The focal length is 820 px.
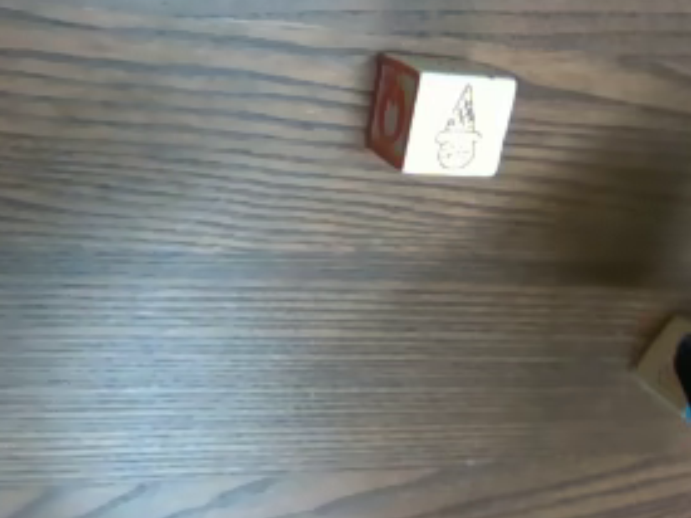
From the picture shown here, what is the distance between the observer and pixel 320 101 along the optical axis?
253 mm

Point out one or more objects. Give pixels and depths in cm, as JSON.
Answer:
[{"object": "white block", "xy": [451, 121], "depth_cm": 23.7}]

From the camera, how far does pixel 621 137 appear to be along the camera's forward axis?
29.7 cm

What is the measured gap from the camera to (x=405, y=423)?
0.317 meters

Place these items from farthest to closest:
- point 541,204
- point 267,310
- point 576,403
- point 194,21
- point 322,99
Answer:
1. point 576,403
2. point 541,204
3. point 267,310
4. point 322,99
5. point 194,21

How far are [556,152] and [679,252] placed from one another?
0.244 feet

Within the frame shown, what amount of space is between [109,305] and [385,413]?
115mm

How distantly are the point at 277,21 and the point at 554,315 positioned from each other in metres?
0.156

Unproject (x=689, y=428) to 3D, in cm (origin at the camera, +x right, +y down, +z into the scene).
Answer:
(14.6, 7.3, 37.1)

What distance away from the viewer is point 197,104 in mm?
239

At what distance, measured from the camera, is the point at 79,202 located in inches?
9.38

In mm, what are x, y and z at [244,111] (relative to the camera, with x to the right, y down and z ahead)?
(-31, -44, 246)

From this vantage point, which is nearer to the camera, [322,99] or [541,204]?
[322,99]

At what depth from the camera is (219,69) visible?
0.238m

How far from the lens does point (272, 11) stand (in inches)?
9.31

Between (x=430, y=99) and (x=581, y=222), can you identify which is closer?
(x=430, y=99)

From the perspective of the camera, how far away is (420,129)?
235 millimetres

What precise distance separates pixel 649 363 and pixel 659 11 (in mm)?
140
